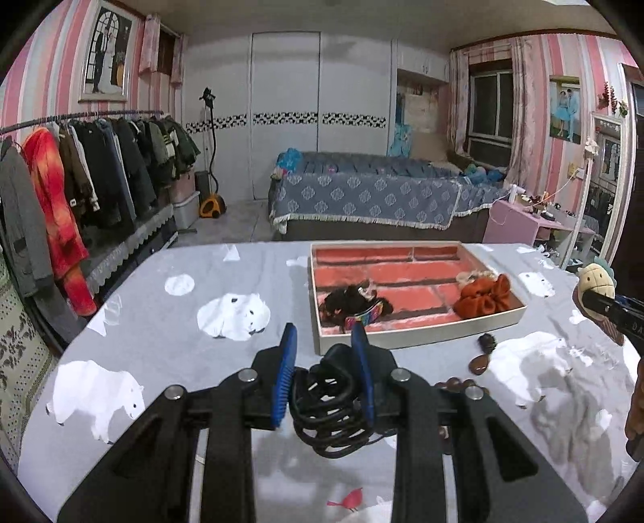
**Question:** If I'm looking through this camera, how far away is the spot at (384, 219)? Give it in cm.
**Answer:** Estimated at 158.5 cm.

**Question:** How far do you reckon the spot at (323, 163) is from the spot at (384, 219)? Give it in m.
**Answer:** I'd say 1.544 m.

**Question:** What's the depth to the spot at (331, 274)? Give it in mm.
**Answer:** Roughly 431 mm.

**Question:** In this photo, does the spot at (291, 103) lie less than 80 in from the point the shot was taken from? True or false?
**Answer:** False.

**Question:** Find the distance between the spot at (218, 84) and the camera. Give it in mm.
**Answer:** 2467 mm or so.

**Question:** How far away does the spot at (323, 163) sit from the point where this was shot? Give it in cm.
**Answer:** The depth is 277.7 cm.

